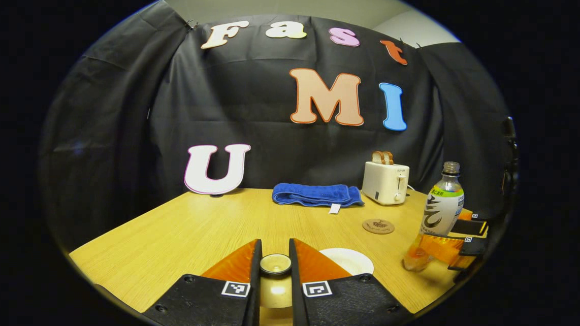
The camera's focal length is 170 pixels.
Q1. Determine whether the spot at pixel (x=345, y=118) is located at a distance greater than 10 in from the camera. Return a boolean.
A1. true

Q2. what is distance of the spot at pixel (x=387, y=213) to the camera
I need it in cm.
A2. approx. 48.3 cm

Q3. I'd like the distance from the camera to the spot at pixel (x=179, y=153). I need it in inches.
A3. approx. 29.7 in

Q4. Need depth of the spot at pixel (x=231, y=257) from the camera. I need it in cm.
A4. approx. 10.2 cm

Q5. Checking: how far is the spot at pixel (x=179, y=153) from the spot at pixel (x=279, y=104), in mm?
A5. approx. 621 mm

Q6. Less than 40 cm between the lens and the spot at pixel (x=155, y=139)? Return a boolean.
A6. false

